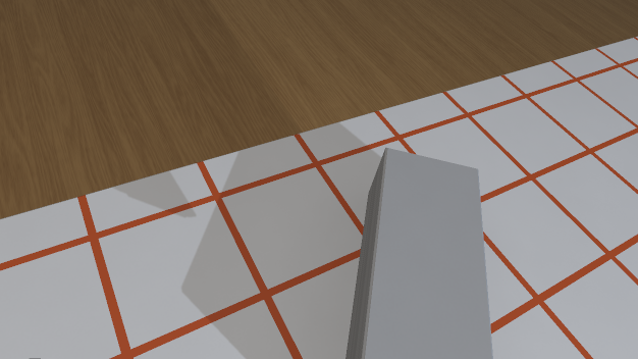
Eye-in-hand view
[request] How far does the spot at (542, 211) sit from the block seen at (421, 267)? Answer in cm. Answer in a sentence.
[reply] The estimated distance from the spot at (542, 211) to the block seen at (421, 267) is 10.6 cm.
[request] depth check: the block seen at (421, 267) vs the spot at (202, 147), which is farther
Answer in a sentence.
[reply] Of the two, the block seen at (421, 267) and the spot at (202, 147), the farther is the spot at (202, 147).
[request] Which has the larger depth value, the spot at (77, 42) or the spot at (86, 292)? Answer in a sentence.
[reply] For the spot at (77, 42) versus the spot at (86, 292), the deeper object is the spot at (77, 42).
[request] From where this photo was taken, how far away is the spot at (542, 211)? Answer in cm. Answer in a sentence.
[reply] In this image, the depth of the spot at (542, 211) is roughly 22.2 cm.
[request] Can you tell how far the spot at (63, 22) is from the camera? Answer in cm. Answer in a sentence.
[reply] From where the picture was taken, the spot at (63, 22) is about 135.9 cm away.
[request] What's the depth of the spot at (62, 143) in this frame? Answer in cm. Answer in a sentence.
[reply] The picture puts the spot at (62, 143) at a depth of 106.1 cm.
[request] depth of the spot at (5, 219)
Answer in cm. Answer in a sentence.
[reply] The camera is separated from the spot at (5, 219) by 17.6 cm.
